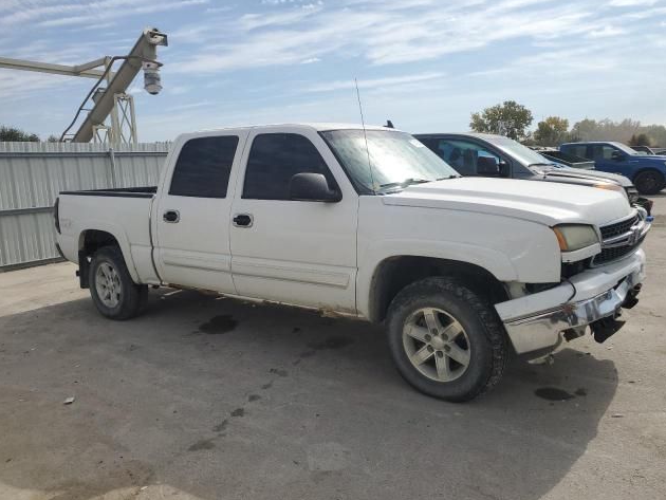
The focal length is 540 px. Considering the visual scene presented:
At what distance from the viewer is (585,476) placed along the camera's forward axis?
9.49 feet

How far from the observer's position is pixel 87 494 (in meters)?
2.92

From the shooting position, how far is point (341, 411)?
3.74 metres

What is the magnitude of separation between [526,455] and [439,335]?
3.10ft

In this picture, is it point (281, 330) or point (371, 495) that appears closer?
point (371, 495)

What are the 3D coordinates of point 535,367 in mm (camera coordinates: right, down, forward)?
(1622, 940, 4357)

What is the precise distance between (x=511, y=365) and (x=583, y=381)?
0.55 meters

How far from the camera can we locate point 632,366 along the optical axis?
4.27 meters

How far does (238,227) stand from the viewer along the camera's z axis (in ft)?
15.3

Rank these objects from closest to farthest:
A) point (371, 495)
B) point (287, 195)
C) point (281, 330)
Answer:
point (371, 495), point (287, 195), point (281, 330)

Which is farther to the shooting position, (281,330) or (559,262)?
(281,330)

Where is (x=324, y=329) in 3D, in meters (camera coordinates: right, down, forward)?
(-0.09, 0.80, 5.49)

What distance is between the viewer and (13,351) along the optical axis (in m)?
5.32

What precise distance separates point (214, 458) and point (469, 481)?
1.46 metres

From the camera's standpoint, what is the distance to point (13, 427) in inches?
147

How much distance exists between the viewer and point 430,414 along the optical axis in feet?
11.9

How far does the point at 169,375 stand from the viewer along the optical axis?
449cm

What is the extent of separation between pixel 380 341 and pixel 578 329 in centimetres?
206

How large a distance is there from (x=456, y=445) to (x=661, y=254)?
22.3 ft

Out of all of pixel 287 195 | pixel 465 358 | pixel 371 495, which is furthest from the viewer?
pixel 287 195

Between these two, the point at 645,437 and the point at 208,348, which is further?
the point at 208,348

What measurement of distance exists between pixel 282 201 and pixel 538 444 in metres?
2.54

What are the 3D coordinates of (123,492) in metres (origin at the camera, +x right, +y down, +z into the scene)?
(-1.13, 1.30, 2.93)
